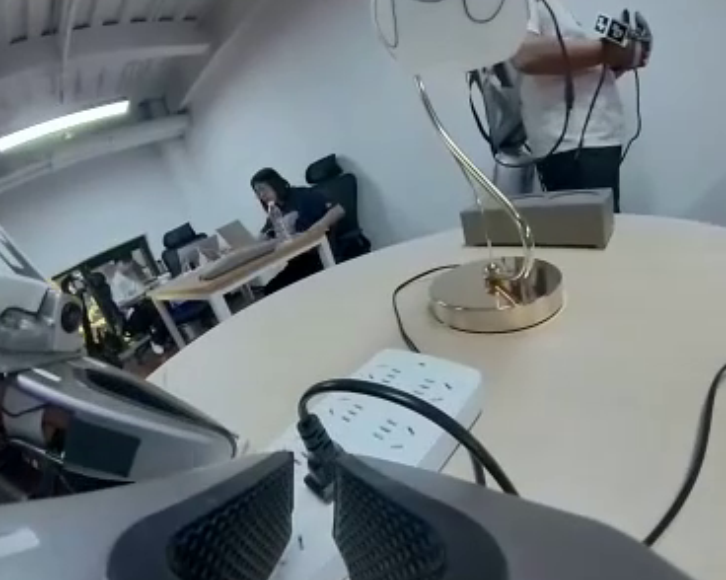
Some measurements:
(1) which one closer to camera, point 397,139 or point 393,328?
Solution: point 393,328
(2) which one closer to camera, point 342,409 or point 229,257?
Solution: point 342,409
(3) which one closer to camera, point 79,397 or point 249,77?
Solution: point 79,397
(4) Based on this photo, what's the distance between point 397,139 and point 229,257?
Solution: approximately 1197 mm
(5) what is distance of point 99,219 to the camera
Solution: approximately 2536 mm
